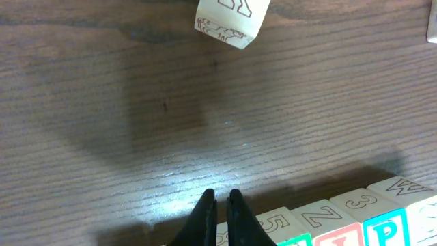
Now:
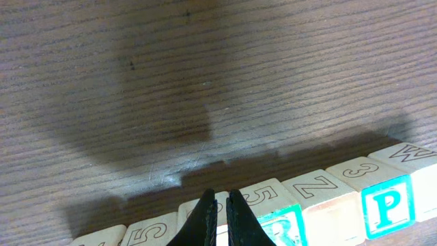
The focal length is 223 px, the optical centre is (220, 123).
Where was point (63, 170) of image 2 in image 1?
[97, 197]
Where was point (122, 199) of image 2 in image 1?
[148, 224]
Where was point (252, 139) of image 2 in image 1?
[266, 171]
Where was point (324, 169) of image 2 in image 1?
[328, 199]
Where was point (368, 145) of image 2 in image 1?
[367, 178]
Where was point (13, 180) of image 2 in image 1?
[52, 206]
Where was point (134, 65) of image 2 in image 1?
[167, 106]
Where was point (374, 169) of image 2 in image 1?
[373, 201]
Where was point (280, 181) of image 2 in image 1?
[290, 210]
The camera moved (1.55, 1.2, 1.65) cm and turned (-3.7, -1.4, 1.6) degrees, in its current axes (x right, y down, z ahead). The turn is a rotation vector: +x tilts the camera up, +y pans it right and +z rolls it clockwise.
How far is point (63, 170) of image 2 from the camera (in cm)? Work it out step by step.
Match in image 1: (97, 197)
Lens distortion: small
Without the rotation = (97, 197) rotated by (3.7, 1.4, -1.6) degrees = (108, 184)
Parallax in x = 108 - 63 = 45 px
Pixels from centre = 108 - 220 = -112 px
Depth = (focal length * move right - pixels from centre * move ahead) / parallax = (223 * 1.55 - (-112) * 1.65) / 45 = (345.65 - (-184.8)) / 45 = 530.45 / 45 = 11.8 cm
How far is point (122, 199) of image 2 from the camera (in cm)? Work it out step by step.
Match in image 1: (148, 224)
Lens distortion: small
Without the rotation = (148, 224) rotated by (3.7, 1.4, -1.6) degrees = (158, 208)
Parallax in x = 158 - 122 = 36 px
Pixels from centre = 158 - 220 = -62 px
Depth = (focal length * move right - pixels from centre * move ahead) / parallax = (223 * 1.55 - (-62) * 1.65) / 36 = (345.65 - (-102.3)) / 36 = 447.95 / 36 = 12.4 cm
